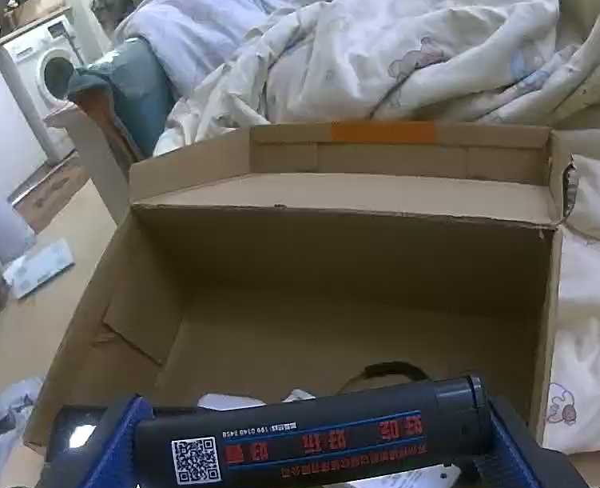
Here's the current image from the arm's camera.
Prompt: Along the viewing direction, how far away is the cardboard box at x=319, y=270 (millimetres)? Leave out the unit.
Response: 335

Prompt: Depth-wise, which is further back, the dark cylinder at x=311, y=450 or the spot at x=245, y=394?
Response: spot at x=245, y=394

Prompt: Is the spot at x=569, y=104 farther from the camera than the spot at x=375, y=42, or is it the other way around?
Response: spot at x=375, y=42

Prompt: Tell me how far into the scene the spot at x=296, y=198 sits, measured from the camera. (in millimetres) Leave out the unit.
Response: 291

Prompt: Report the point-to-point distance between the cardboard box at x=319, y=270 and the dark cylinder at x=311, y=450. (in millimetres) Leave out the unit.
Response: 238

Prompt: Which one is more in the foreground, the spot at x=405, y=203 or the spot at x=23, y=182?
Response: spot at x=405, y=203

